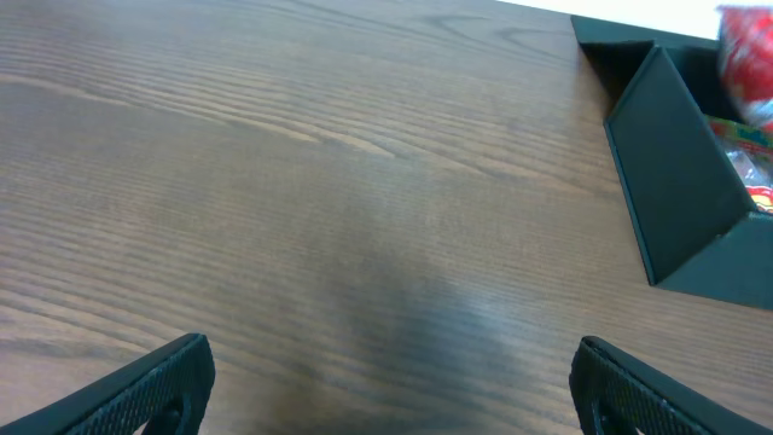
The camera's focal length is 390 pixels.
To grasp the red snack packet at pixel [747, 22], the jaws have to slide right.
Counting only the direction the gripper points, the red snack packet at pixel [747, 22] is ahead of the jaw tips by 256mm.
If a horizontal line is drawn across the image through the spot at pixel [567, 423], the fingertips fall above it.
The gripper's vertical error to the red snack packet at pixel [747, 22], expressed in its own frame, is 76mm up.
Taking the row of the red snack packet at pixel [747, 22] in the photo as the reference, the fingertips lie below it.
